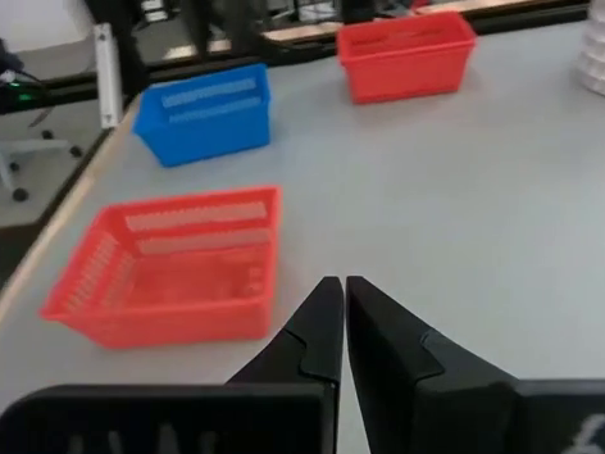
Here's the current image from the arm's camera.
### Could you tell me the width of the top blue basket at pixel column 201, row 121?
5.5 inches

### I'd like the distance from the camera to the top blue basket at pixel column 201, row 121.
16.9 inches

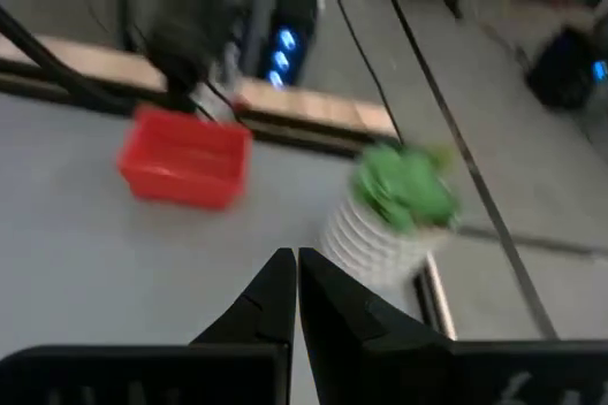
### Could you tell me the width of the red basket?
5.9 inches

### I'd like the distance from the camera to the red basket.
20.9 inches

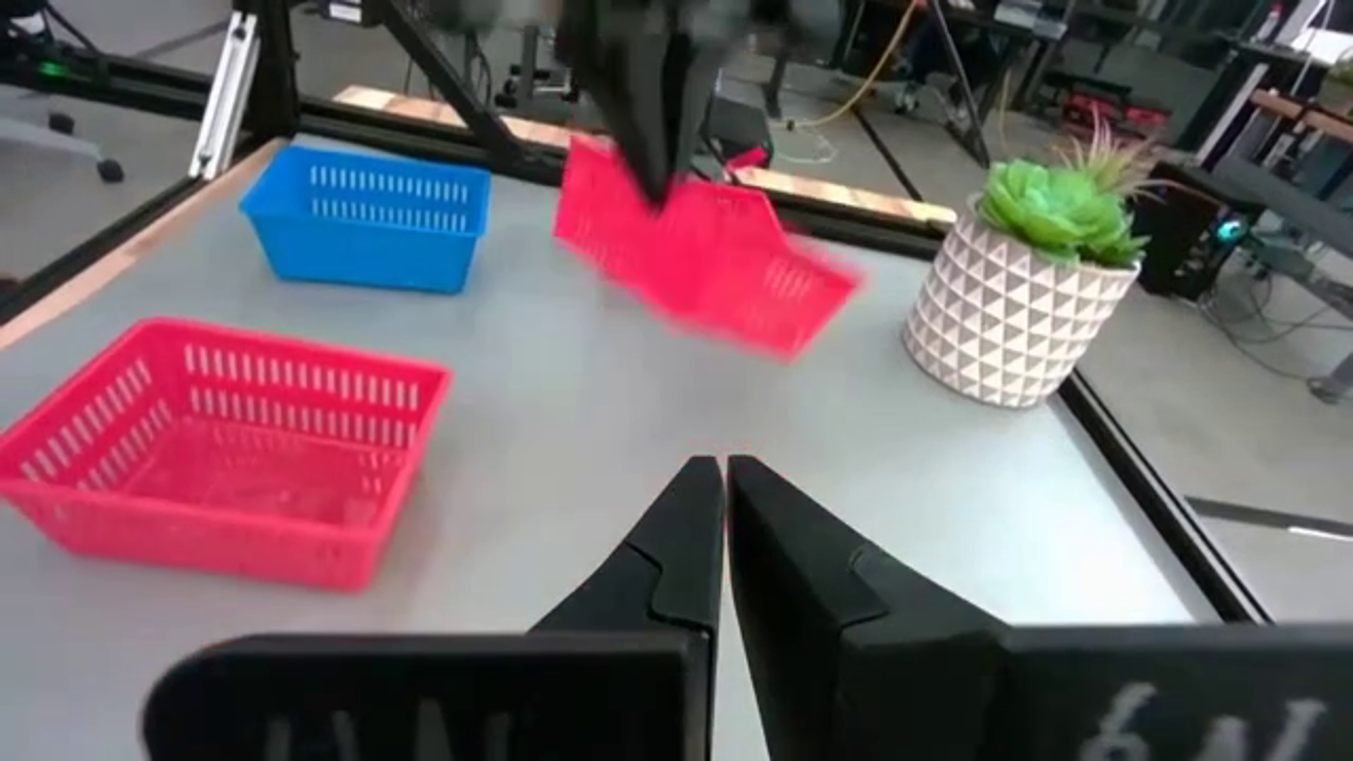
### Could you tell me the width of the plant pot at pixel column 1011, row 309?
4.7 inches

### I'd like the distance from the camera to the red basket at pixel column 218, row 455.
13.4 inches

